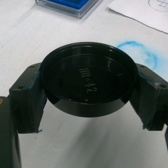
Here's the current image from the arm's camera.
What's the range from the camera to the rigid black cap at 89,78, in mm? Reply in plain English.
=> From the lens, the rigid black cap at 89,78 is about 91 millimeters away.
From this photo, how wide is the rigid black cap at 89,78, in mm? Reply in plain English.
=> The breadth of the rigid black cap at 89,78 is about 50 millimeters.
